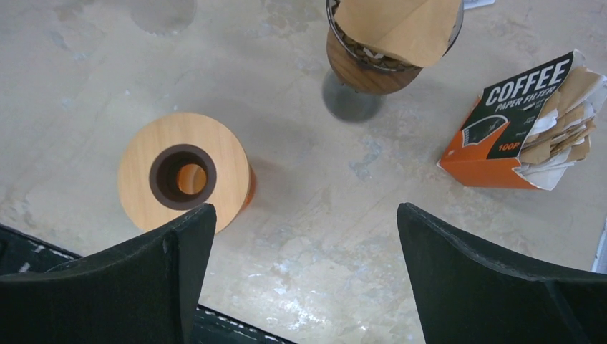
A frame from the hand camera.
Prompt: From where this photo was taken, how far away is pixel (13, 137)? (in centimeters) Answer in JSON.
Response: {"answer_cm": 42.0}

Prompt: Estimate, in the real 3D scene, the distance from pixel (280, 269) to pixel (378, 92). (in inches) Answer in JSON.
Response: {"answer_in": 10.1}

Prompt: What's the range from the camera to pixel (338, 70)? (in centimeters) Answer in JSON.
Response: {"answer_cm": 29.7}

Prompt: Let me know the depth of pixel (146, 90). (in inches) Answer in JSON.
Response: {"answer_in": 17.0}

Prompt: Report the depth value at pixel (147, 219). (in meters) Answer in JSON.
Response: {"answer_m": 0.277}

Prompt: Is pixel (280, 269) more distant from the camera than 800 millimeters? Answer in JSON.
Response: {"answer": false}

